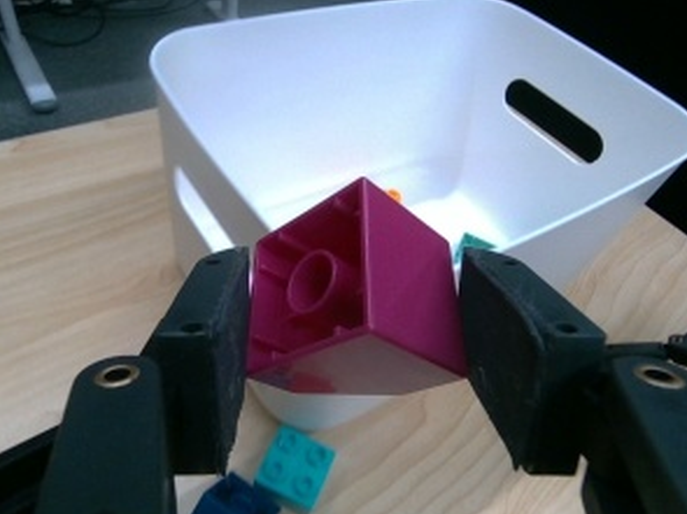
<question>Pick the farther one: the surface at 103,91 or the surface at 520,43.</question>
<answer>Farther: the surface at 103,91</answer>
<question>Which is closer: the surface at 59,268, the surface at 129,194?</question>
<answer>The surface at 59,268 is nearer.</answer>
<question>What distance separates the surface at 220,82 from the camera?</question>
<answer>I'd say 27.6 cm.</answer>
<question>distance from camera to the surface at 136,294?</question>
<answer>It's 31.2 cm away.</answer>
